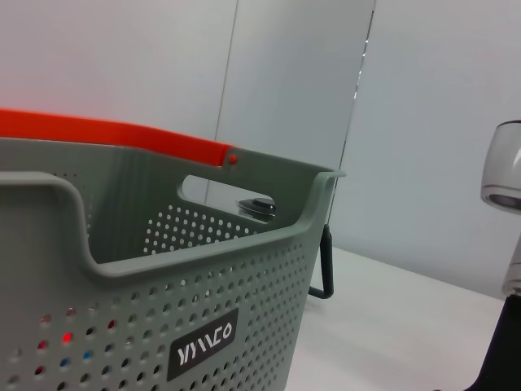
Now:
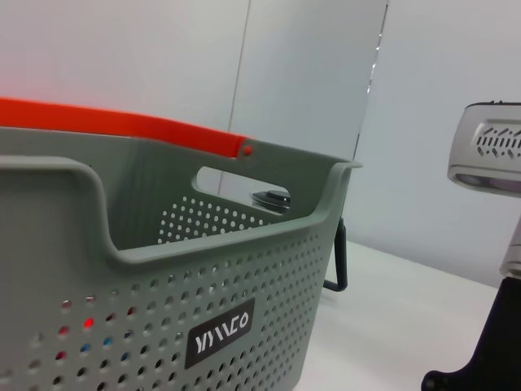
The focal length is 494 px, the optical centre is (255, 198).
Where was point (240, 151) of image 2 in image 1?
[226, 159]
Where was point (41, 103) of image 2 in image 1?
[25, 113]
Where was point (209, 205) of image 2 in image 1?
[195, 214]
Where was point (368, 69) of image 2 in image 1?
[354, 75]
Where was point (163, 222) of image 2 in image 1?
[148, 231]
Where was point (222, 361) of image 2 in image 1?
[205, 372]
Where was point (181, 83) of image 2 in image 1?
[167, 92]
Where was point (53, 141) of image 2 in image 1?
[37, 150]
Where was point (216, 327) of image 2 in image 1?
[198, 339]
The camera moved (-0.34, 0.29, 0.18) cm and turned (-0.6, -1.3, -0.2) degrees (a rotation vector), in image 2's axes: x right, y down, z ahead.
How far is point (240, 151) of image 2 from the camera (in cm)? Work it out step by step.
In image 1: (226, 159)
Lens distortion: small
Without the rotation = (226, 159) rotated by (0.6, 1.3, 0.2) degrees = (237, 154)
Disparity in x = 237 - 240 = -3 px, too small to triangulate
Estimated depth ≈ 47.1 cm
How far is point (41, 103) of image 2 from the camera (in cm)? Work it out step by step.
In image 1: (25, 113)
Lens distortion: small
Without the rotation = (25, 113) rotated by (0.6, 1.3, 0.2) degrees = (38, 108)
Disparity in y = 108 - 103 = 5 px, too small to triangulate
Estimated depth ≈ 42.1 cm
